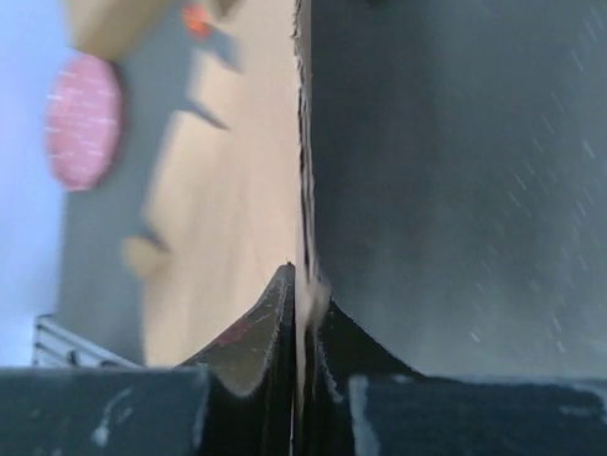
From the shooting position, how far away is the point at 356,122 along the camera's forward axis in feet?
1.36

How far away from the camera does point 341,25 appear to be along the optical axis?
1.392 ft

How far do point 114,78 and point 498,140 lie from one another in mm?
512

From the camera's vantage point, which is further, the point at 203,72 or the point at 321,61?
the point at 203,72

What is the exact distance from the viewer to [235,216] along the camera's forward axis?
50.4 cm

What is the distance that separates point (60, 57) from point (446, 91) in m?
0.65

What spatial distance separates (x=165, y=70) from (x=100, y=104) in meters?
0.13

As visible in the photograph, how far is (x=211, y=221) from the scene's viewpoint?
1.732 feet

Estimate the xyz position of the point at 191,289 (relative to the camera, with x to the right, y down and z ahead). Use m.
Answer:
(-0.125, 0.068, 0.547)

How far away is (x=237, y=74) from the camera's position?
50.3 centimetres

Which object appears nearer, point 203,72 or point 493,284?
point 493,284

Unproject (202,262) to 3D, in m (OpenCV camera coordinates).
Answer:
(-0.110, 0.037, 0.536)

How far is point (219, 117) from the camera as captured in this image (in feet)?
1.71

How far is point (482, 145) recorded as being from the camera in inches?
13.56

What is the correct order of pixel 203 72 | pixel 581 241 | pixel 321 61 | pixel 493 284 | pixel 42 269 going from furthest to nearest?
pixel 42 269
pixel 203 72
pixel 321 61
pixel 493 284
pixel 581 241

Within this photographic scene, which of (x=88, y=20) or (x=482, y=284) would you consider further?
(x=88, y=20)

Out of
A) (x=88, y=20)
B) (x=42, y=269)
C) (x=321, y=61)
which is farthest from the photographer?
(x=42, y=269)

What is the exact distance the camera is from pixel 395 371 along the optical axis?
77mm

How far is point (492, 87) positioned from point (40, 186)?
2.261ft

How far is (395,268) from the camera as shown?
0.39 m

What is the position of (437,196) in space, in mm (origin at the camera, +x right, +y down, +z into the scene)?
(102, -24, 366)

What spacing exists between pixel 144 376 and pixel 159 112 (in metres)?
0.60

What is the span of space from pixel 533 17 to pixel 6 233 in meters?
0.74
